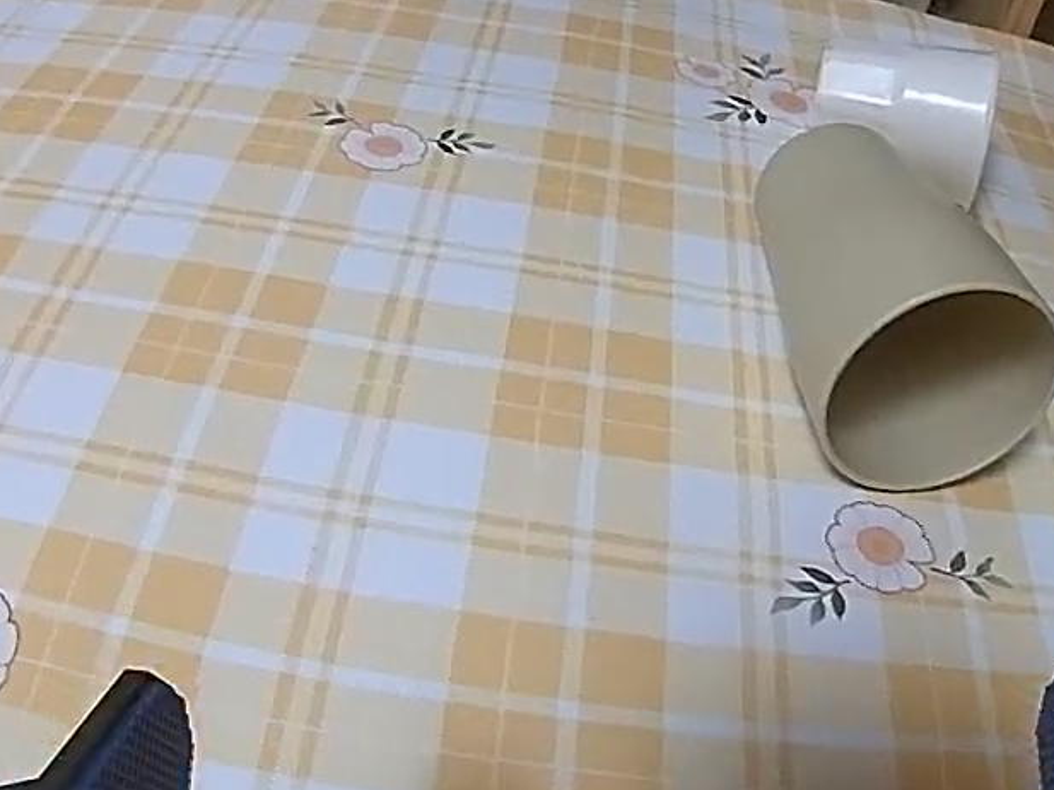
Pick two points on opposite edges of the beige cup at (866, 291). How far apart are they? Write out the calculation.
Real size ~ 11.4 cm
Endpoints: (767, 165), (998, 459)
Size in the image = sqrt((998 - 767)**2 + (459 - 165)**2) = 374 px
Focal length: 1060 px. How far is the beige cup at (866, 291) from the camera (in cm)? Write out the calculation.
Distance from the camera = focal length * real size / size in the image = 1060 * 11.4 / 374 = 32.3 cm
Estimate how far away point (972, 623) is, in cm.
26.3
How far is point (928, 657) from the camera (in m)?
0.253
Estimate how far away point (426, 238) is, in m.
0.332
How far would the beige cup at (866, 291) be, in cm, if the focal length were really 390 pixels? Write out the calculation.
Distance from the camera = focal length * real size / size in the image = 390 * 11.4 / 374 = 11.9 cm
